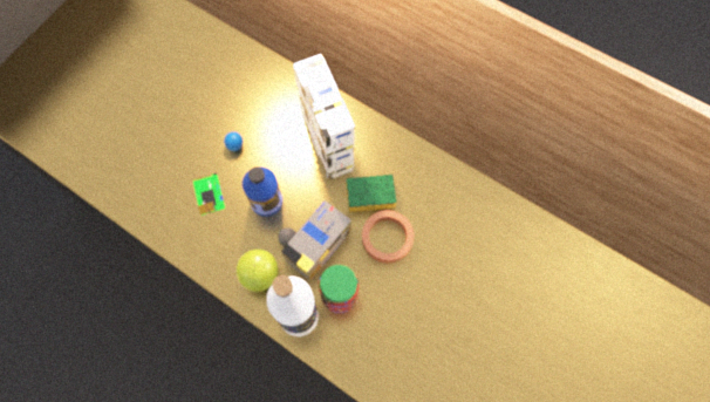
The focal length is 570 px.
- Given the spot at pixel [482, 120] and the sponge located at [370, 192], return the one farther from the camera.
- Farther: the spot at pixel [482, 120]
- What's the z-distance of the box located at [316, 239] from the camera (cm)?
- 109.2 centimeters.
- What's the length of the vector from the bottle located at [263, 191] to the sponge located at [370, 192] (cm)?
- Best guess: 22.5 centimeters.
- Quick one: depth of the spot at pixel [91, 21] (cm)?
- About 134.6 centimeters from the camera.
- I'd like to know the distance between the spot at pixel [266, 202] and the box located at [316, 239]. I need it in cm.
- Looks like 12.3 centimeters.
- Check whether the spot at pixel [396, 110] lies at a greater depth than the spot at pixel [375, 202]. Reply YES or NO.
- YES
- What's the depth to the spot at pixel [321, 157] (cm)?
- 118.3 centimeters, roughly.
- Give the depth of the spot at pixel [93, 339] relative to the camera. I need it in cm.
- 173.3 centimeters.
